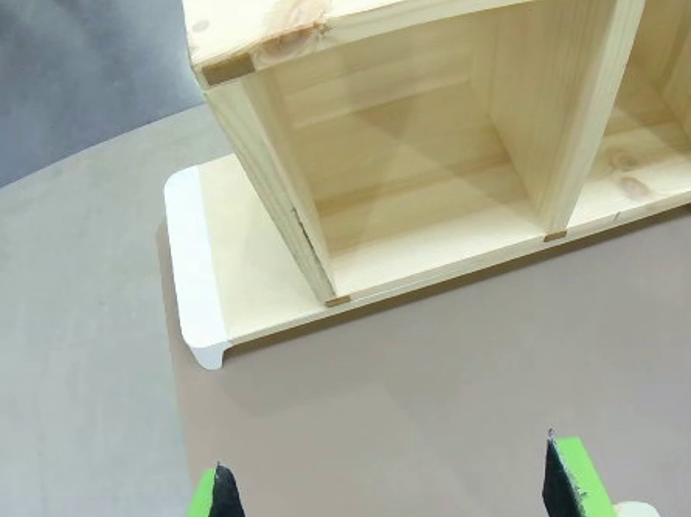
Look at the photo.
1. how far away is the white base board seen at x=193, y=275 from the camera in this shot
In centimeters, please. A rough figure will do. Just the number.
50
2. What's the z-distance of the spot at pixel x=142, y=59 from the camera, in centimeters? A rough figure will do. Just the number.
155
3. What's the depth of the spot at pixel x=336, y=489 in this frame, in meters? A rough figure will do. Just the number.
0.45
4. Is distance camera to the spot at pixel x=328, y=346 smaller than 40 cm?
no
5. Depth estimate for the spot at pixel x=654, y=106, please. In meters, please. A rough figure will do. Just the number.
0.49
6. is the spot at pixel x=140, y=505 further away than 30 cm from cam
yes
